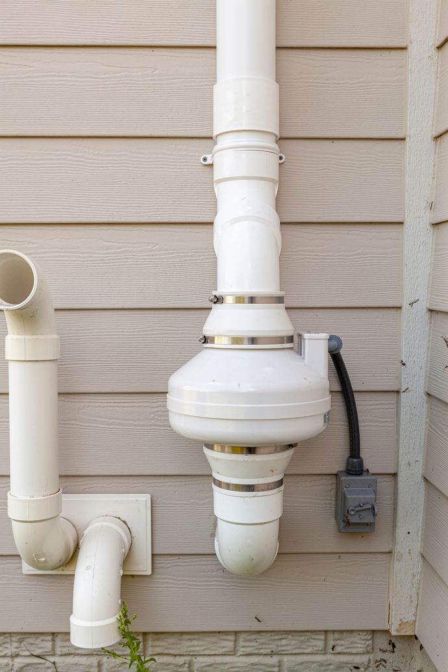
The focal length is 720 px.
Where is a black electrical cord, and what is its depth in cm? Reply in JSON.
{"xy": [350, 407], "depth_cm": 142.9}
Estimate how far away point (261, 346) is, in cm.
126.1
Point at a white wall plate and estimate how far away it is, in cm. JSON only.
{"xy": [118, 510], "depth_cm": 146.2}
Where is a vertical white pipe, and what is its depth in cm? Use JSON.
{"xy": [34, 428], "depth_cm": 132.7}
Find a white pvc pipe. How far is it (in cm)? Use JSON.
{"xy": [99, 583], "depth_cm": 132.0}
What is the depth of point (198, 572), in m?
1.476
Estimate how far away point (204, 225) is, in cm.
143.5
